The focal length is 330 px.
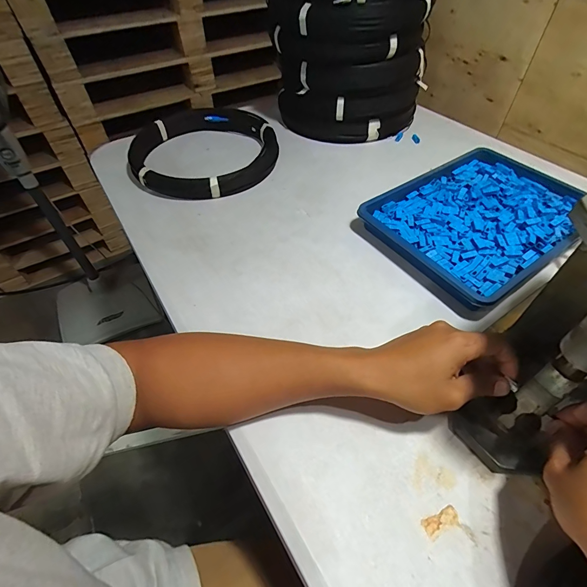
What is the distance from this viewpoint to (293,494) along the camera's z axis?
0.301m

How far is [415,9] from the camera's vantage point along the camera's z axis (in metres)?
0.570

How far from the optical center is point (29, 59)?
93.5cm

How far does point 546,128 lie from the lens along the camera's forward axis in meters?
0.723

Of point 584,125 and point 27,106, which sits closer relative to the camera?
point 584,125

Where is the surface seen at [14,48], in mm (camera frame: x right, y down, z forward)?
(-743, -652, 891)

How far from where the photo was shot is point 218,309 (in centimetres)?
44.4

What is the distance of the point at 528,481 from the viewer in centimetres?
30.9

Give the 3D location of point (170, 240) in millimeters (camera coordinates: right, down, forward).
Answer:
(-195, -84, 531)

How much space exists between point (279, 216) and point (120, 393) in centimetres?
37.4

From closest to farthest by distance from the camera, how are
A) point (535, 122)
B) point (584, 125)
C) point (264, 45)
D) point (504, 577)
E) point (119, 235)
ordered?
point (504, 577) → point (584, 125) → point (535, 122) → point (264, 45) → point (119, 235)

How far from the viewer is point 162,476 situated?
0.958 metres

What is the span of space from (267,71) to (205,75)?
29.0cm

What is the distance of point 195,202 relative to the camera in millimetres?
588

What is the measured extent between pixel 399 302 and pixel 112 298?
118.7cm

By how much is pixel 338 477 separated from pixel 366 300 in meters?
0.218

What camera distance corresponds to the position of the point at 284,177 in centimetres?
63.4

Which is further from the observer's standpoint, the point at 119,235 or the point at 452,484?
the point at 119,235

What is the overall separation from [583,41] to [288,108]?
55.0 centimetres

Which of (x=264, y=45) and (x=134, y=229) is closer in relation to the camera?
(x=134, y=229)

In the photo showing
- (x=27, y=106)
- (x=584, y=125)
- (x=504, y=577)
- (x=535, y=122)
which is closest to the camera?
(x=504, y=577)

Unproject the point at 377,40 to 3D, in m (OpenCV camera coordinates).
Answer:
(0.146, -0.440, 0.581)

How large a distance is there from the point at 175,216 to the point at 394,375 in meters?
0.446
